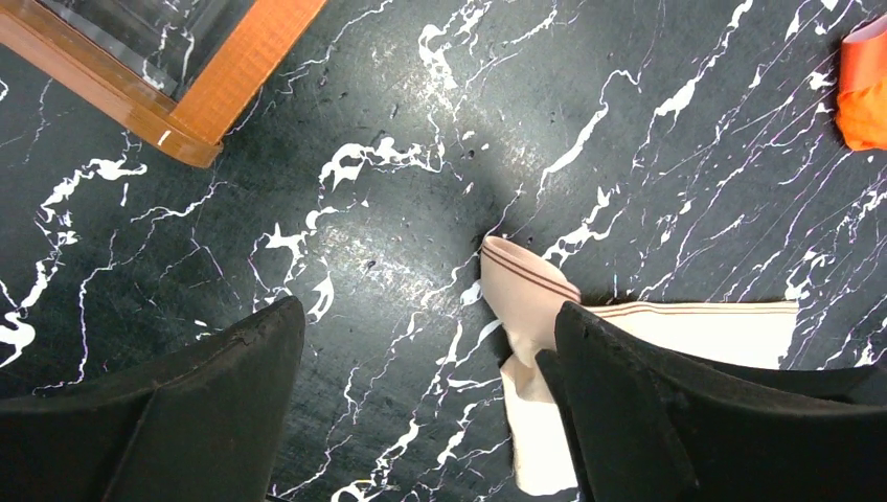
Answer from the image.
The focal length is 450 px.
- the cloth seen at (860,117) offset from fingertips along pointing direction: 6.5 inches
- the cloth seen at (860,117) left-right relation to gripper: Right
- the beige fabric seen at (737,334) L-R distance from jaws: Right by 9.0 inches
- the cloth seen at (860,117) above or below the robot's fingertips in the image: Above
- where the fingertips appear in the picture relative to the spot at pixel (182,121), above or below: Below
